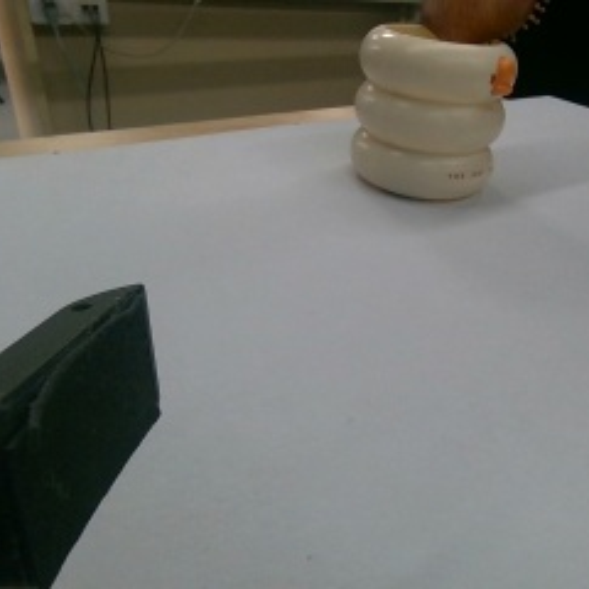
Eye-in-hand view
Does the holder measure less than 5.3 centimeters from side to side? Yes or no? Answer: no
